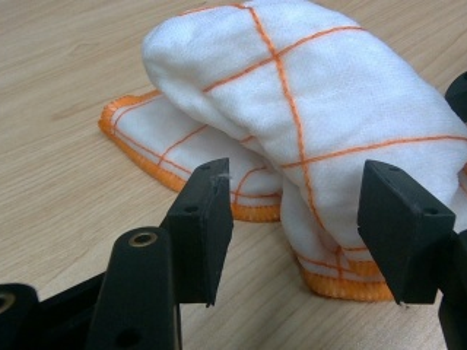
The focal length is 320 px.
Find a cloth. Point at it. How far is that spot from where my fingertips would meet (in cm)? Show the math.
Where the fingertips would meet: at (295, 193), depth ≈ 11.2 cm
Cloth: at (286, 95), depth ≈ 11.8 cm
Forward = object depth − fingertip depth = 11.8 − 11.2 = 0.6 cm
Right of the fingertips ≈ -0.3 cm
Down from the fingertips ≈ -3.6 cm
Straight-line distance = √(forward² + right² + down²) = √(0.6² + (-0.3)² + (-3.6)²) = 3.7 cm
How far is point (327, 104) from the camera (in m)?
0.114
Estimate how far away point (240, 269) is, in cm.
13.4
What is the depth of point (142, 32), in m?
0.234
